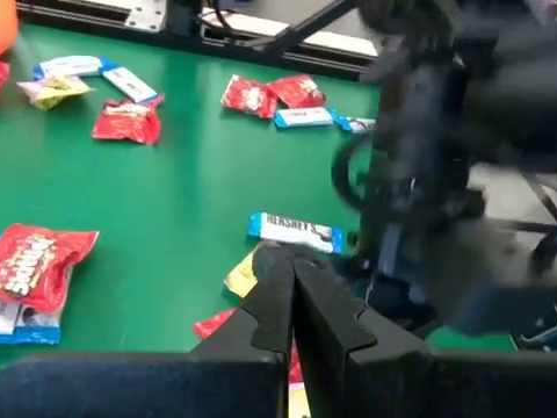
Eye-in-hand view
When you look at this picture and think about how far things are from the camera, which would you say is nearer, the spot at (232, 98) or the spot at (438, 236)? spot at (438, 236)
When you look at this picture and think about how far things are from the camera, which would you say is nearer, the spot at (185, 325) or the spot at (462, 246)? spot at (462, 246)
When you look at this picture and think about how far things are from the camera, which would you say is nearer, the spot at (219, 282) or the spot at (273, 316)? spot at (273, 316)
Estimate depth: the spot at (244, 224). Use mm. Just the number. 374
